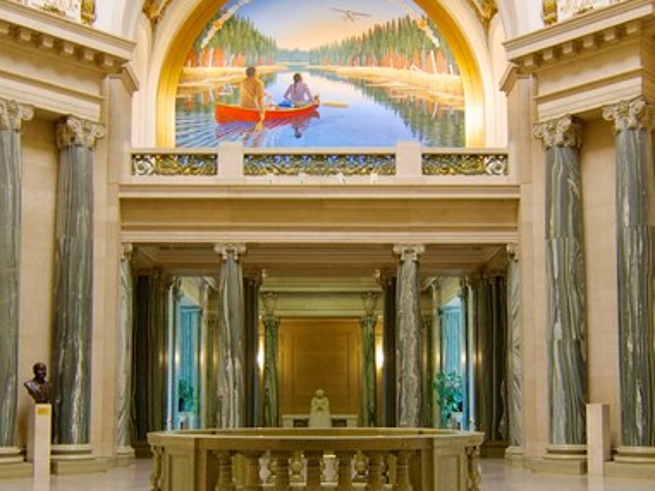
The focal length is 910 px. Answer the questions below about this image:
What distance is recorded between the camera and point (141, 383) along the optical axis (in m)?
20.6

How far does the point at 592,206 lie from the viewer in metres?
15.4

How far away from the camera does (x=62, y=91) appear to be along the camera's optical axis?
50.7 feet

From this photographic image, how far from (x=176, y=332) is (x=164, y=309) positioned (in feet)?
11.1

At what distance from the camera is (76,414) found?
47.3ft

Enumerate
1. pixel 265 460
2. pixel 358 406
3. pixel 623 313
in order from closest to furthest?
1. pixel 265 460
2. pixel 623 313
3. pixel 358 406

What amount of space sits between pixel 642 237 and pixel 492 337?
7.44 meters

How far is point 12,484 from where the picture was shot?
12.3 metres

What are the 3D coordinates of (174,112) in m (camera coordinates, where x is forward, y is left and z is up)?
(21.74, 3.57, 3.05)

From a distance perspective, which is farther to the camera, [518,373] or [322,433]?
[518,373]

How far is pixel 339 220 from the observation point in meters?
17.5

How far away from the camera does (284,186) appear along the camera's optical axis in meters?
17.3

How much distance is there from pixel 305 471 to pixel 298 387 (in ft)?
66.0

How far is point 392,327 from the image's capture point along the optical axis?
21261 millimetres

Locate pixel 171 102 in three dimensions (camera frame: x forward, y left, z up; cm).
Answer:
(2171, 365, 328)

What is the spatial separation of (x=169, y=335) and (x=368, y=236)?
799 cm

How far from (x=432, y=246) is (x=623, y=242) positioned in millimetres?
4194

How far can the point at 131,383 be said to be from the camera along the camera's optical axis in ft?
59.6

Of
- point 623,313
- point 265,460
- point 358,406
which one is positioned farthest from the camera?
point 358,406

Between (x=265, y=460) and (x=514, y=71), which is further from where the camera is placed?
(x=514, y=71)

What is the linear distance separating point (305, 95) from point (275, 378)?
938 centimetres

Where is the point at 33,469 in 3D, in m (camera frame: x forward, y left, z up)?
(13.70, 4.50, -3.45)
